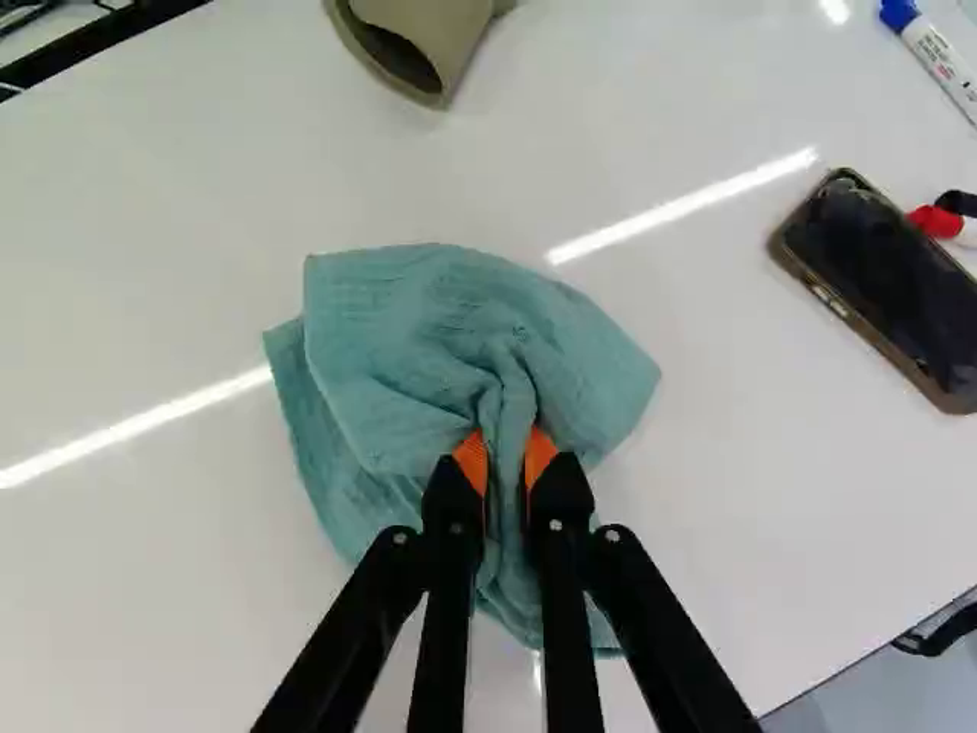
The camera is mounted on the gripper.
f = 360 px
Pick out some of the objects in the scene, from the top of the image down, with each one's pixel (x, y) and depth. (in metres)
- beige cap: [423, 49]; 0.218 m
- black smartphone: [848, 243]; 0.223 m

